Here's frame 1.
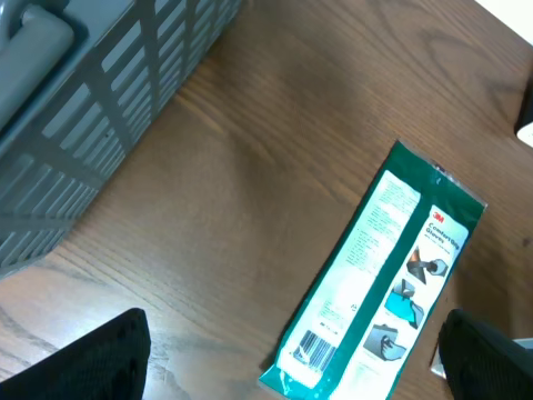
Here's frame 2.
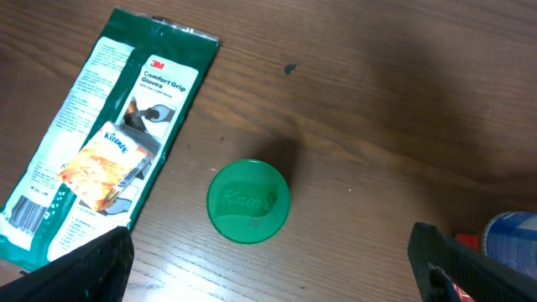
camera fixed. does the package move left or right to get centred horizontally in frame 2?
right
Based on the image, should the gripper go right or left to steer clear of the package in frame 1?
left
